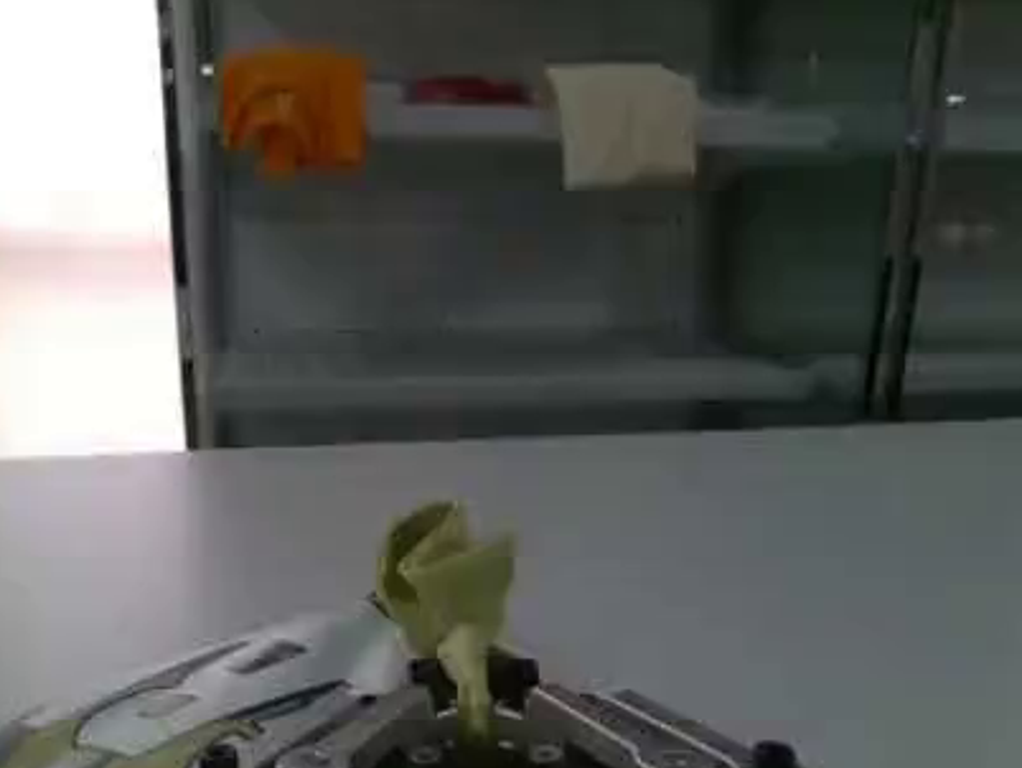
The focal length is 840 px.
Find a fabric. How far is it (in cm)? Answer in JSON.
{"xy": [629, 105], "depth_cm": 112.0}
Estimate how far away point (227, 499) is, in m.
0.52
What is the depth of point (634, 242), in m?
1.54
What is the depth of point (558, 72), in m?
1.10
